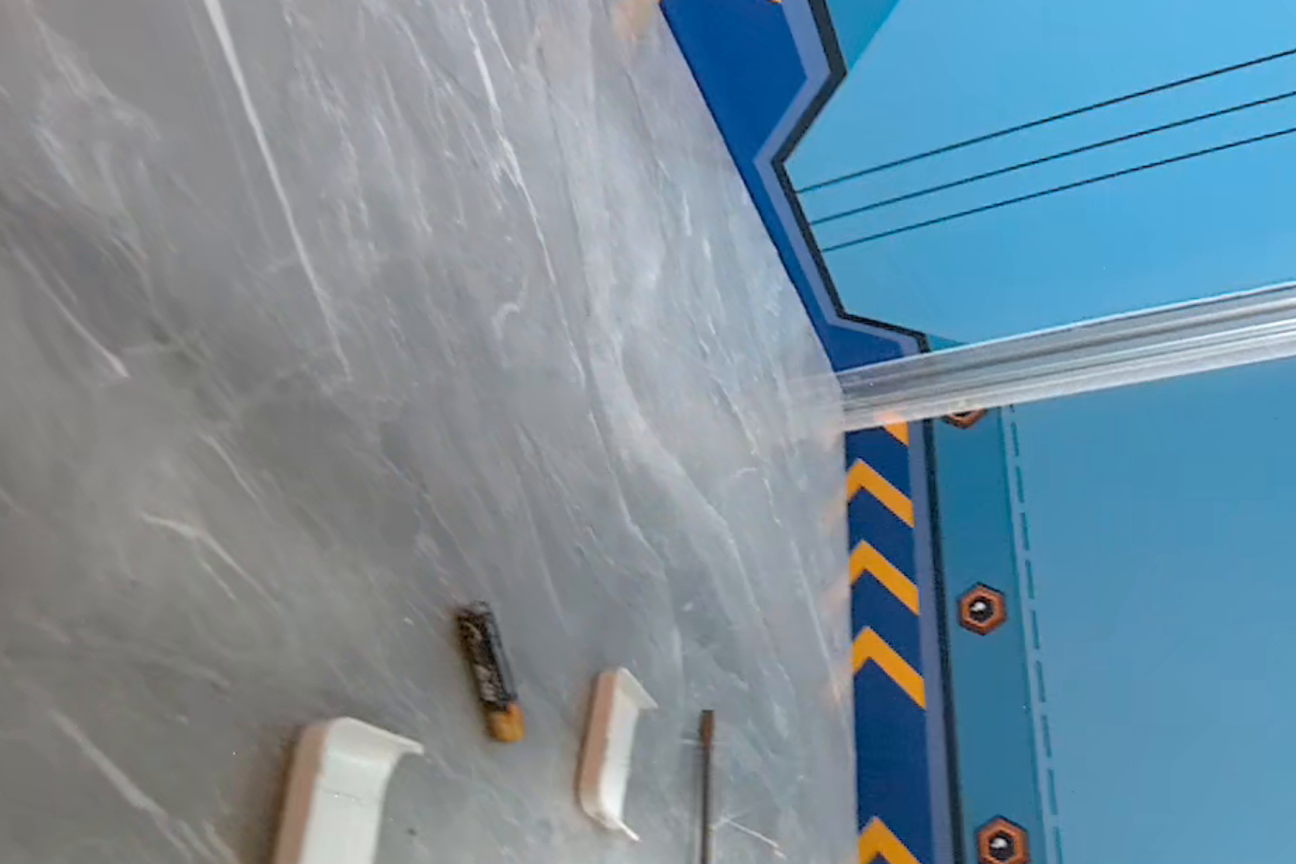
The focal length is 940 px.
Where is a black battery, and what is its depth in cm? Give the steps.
Position in the image: (490, 672)
Edges: (468, 607), (510, 742)
Apparent size = √((510 - 468)² + (742 - 607)²) = 141 px
Physical size ≈ 4.2 cm
Distance = focal length × physical size / apparent size = 940 × 4.2 / 141 = 28.0 cm
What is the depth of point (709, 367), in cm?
54.5
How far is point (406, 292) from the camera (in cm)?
28.8
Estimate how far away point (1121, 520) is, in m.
0.842
